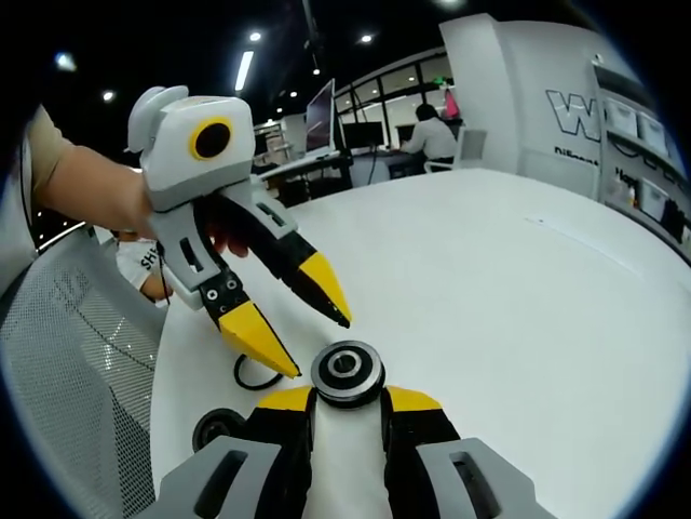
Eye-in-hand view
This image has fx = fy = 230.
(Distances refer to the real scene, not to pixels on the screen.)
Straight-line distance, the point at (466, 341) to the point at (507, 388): 1.9 in.
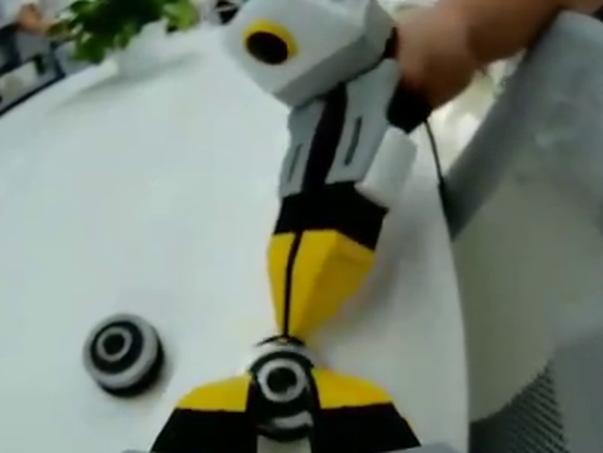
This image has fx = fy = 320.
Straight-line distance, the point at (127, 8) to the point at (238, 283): 27.1 in.
